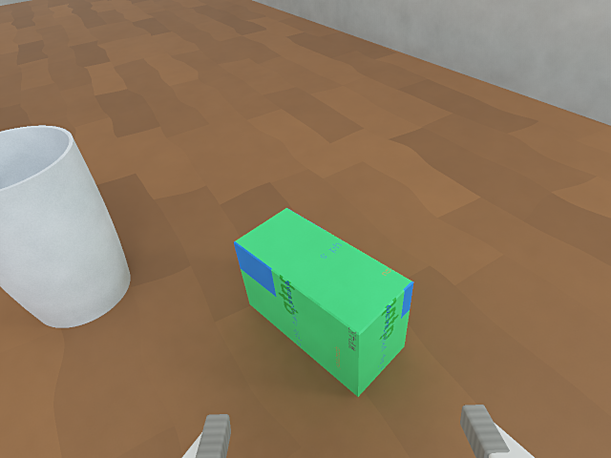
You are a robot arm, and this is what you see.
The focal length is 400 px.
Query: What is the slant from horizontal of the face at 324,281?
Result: approx. 0°
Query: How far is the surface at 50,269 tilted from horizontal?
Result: approx. 87°
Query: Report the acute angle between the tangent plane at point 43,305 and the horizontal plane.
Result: approx. 84°
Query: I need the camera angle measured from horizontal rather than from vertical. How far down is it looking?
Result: approx. 41°
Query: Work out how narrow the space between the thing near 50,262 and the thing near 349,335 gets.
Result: approx. 3.6 inches
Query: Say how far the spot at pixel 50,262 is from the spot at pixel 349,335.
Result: approx. 7.2 inches
